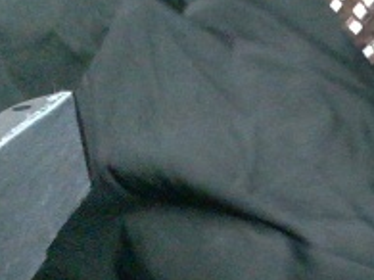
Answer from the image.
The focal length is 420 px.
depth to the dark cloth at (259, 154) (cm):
13.1
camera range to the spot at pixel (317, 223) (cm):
12.3
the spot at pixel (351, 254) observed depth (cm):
12.2
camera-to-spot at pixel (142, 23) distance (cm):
15.4
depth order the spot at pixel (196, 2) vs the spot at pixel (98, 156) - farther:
spot at pixel (196, 2)
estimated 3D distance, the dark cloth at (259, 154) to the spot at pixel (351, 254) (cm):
4.2
